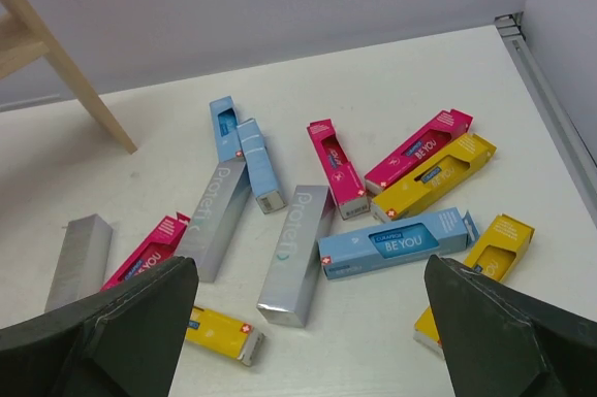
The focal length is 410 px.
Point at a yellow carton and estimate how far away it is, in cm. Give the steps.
Pixel: (460, 159)
Edge pixels: (422, 164), (444, 194)
Apparent span = sqrt((444 - 422)^2 + (194 - 164)^2) = 37 px
Actual span ≈ 4.5 cm
Depth = focal length * actual span / apparent span = 410 * 4.5 / 37 = 49.9 cm
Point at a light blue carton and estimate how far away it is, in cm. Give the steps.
Pixel: (400, 241)
Edge pixels: (322, 259), (474, 225)
Apparent span = sqrt((474 - 322)^2 + (259 - 225)^2) = 156 px
Actual span ≈ 17.1 cm
Depth = focal length * actual span / apparent span = 410 * 17.1 / 156 = 44.9 cm
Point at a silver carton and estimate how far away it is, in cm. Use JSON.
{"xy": [289, 285], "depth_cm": 42.6}
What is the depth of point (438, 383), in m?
0.370
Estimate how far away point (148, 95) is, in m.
0.808
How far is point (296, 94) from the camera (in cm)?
70.0
